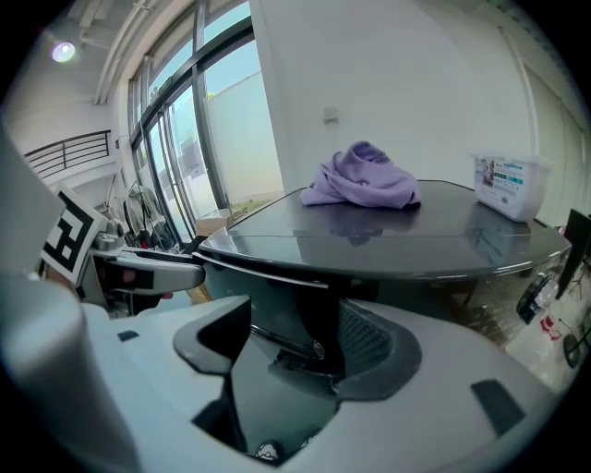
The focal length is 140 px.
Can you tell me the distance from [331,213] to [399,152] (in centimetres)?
80.5

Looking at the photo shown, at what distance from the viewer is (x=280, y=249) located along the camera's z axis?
139mm

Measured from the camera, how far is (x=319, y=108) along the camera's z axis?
65.6 centimetres

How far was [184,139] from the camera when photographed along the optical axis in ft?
4.32

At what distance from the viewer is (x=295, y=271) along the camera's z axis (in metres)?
0.12

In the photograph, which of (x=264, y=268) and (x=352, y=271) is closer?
(x=352, y=271)

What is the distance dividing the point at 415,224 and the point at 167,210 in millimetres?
3099

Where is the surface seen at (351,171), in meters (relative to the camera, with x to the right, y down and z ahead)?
(0.097, -0.103, 0.220)

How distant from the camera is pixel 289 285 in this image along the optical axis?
11.5 cm

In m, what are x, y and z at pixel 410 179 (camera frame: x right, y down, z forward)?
(0.168, -0.075, 0.161)

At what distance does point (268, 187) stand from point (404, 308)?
1.28 m

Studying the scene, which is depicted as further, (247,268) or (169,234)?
(169,234)

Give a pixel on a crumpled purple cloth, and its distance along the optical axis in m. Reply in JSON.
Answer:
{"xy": [361, 184], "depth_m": 0.210}

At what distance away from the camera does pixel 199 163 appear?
54.79 inches

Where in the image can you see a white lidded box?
(507, 184)

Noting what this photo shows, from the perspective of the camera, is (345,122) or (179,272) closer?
(179,272)

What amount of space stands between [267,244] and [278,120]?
2.991 ft

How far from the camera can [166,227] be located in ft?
6.77

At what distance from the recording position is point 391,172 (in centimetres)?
19.6
